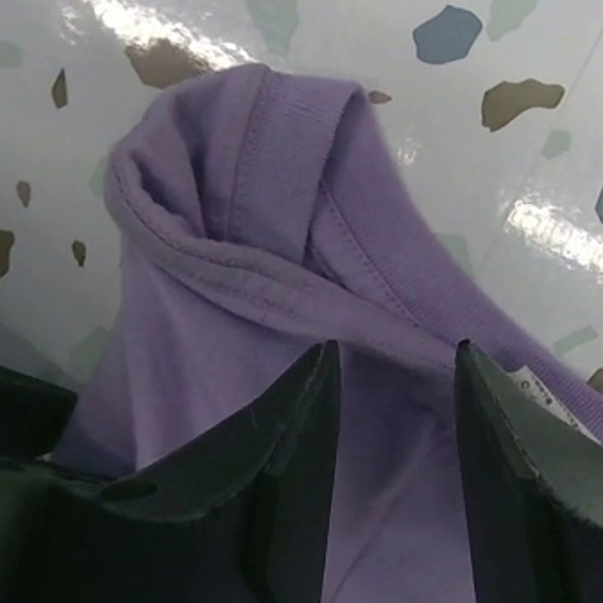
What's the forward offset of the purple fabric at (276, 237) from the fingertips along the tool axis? 0.028 m or so.
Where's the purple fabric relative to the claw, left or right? Confirmed: left.
